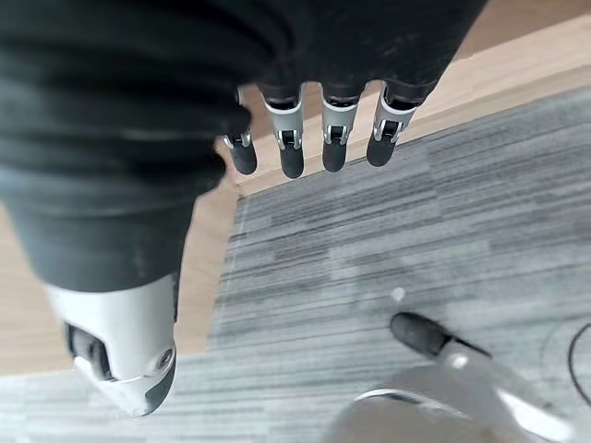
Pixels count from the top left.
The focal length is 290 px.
1. What's the camera-distance offset of point (250, 350) beyond point (157, 235)? (Unit: metres) No need to be exact. Just the number.
0.64
2. whether point (245, 413) is farther from the viewer than point (539, 350)
Yes
3. what's the gap in depth from point (385, 361) to point (250, 325)
(Unit: metres) No need to be exact. Just the number.
0.14
4. Taking 0.8m as the threshold, is point (587, 168) beyond it from the camera?
No
